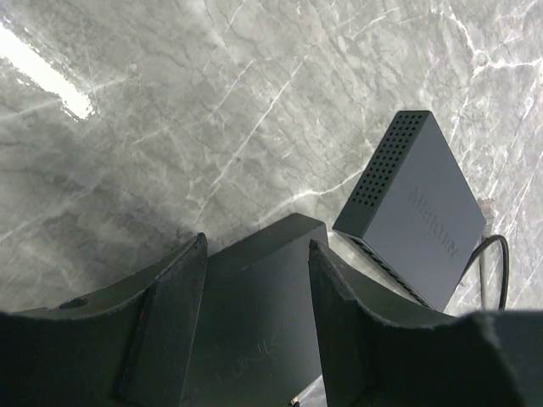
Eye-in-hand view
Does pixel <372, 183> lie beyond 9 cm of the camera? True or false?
true
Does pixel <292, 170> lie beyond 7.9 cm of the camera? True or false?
true
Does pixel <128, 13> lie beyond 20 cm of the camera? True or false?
false
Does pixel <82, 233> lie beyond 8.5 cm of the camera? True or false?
true
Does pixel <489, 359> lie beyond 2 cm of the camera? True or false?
true
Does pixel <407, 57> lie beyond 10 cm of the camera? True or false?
true
